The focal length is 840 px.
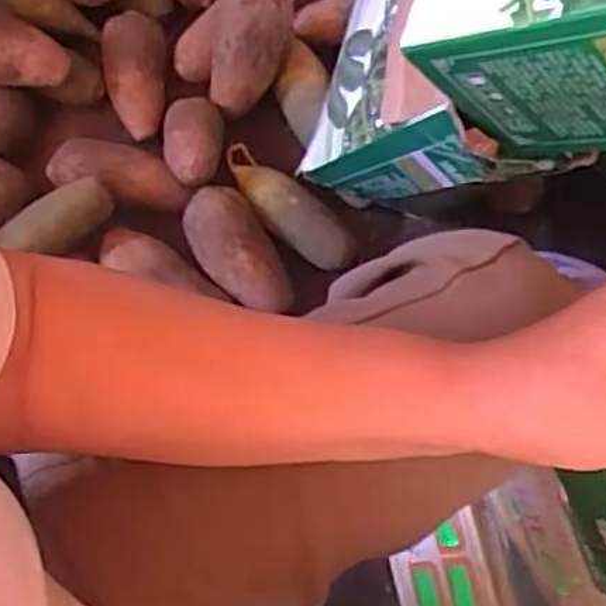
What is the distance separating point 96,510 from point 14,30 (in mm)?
503

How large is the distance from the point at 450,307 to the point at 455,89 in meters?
0.215

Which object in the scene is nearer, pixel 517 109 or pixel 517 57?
pixel 517 57

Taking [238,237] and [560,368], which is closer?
[560,368]

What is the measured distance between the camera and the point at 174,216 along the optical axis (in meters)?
0.787

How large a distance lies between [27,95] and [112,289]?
500mm

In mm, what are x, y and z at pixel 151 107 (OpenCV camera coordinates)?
(-148, -191, 803)

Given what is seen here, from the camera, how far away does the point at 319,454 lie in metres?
0.356

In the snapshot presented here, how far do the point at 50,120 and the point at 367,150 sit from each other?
337 millimetres

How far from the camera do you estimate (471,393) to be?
313 mm

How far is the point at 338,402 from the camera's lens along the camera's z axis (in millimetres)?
330

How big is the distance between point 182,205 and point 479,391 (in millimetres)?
519

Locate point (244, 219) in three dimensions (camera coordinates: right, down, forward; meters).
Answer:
(-0.055, -0.079, 0.781)

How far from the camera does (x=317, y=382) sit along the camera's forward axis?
330 mm

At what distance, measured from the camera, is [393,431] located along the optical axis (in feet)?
1.086

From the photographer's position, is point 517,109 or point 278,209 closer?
point 517,109

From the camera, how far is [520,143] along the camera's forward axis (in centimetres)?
57.1

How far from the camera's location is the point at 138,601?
0.416 meters

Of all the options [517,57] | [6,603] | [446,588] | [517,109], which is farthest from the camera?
[446,588]

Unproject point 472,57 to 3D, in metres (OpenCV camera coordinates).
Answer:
(0.100, -0.145, 0.486)

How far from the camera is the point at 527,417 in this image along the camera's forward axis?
30.9 cm

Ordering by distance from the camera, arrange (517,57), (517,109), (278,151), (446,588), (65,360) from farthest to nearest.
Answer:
(278,151) → (446,588) → (517,109) → (517,57) → (65,360)

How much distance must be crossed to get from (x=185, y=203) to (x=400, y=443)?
49.3 centimetres
